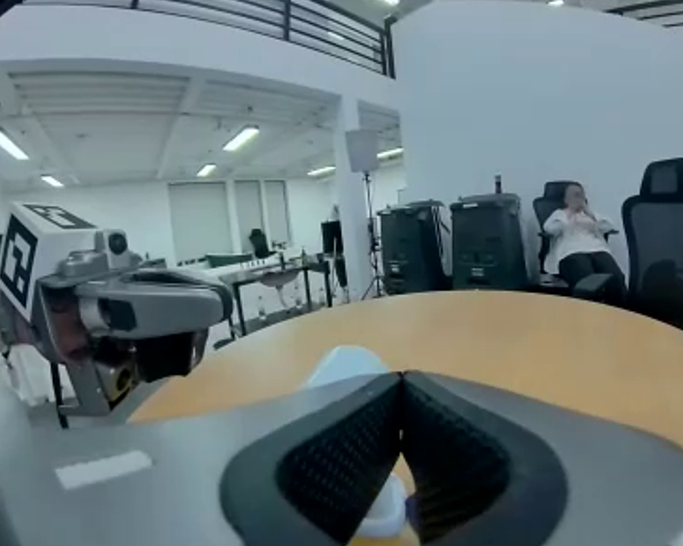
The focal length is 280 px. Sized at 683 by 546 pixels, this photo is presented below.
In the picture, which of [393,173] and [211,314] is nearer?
[211,314]

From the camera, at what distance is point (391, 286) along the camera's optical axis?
2607mm

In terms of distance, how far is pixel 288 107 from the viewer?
121.50 inches

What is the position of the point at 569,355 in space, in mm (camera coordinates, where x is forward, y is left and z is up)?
(362, -359, -148)

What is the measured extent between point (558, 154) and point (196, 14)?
3.240 m

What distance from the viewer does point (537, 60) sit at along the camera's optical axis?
159.7 cm

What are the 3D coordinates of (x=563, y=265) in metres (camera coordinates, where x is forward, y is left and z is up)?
(1.481, -1.428, 0.015)

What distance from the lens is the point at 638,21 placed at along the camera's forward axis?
2.793 ft

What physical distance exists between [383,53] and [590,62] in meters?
2.413

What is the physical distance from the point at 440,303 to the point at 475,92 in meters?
2.458

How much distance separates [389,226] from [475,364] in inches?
85.46

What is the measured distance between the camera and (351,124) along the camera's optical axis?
2.536 m

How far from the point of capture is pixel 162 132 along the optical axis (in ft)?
10.537

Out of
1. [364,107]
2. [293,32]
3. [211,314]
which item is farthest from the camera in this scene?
[364,107]

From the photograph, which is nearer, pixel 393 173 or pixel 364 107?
pixel 364 107

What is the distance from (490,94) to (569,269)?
174.6 cm

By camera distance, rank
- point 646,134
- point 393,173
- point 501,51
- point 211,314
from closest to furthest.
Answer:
point 211,314 → point 646,134 → point 501,51 → point 393,173

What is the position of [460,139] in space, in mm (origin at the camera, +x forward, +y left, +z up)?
(2391, -1123, 1301)

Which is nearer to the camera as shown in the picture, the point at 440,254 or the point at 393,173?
the point at 440,254

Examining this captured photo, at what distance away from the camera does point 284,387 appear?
0.464 m

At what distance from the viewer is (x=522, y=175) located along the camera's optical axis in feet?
6.531

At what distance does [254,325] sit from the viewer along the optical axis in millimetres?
2441

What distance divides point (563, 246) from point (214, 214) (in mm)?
5559
